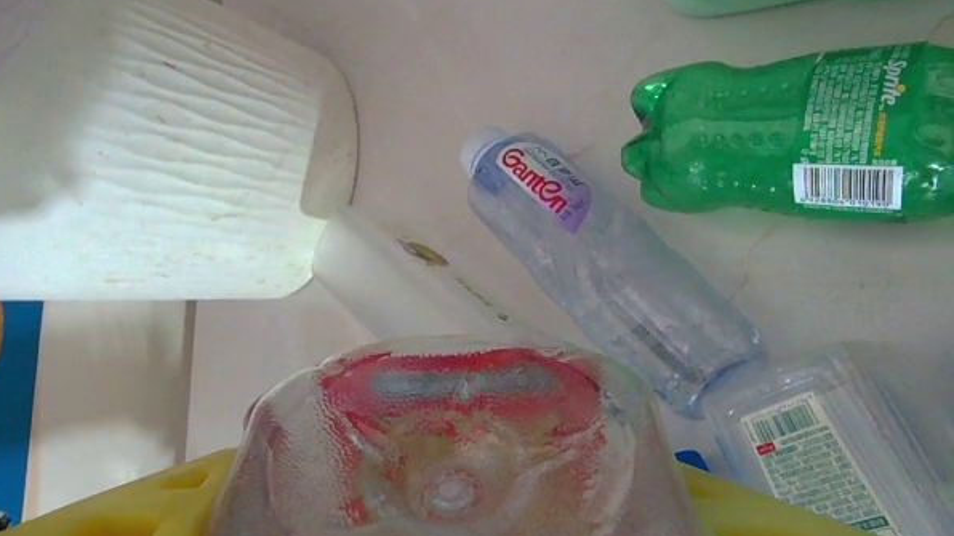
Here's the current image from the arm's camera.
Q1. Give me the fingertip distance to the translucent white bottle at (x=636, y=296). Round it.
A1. 18 cm.

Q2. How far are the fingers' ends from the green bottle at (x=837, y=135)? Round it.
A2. 18 cm.

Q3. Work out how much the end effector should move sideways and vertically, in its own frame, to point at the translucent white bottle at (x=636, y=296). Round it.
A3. 8 cm right, 6 cm down.

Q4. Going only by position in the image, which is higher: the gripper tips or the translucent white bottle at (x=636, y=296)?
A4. The translucent white bottle at (x=636, y=296).

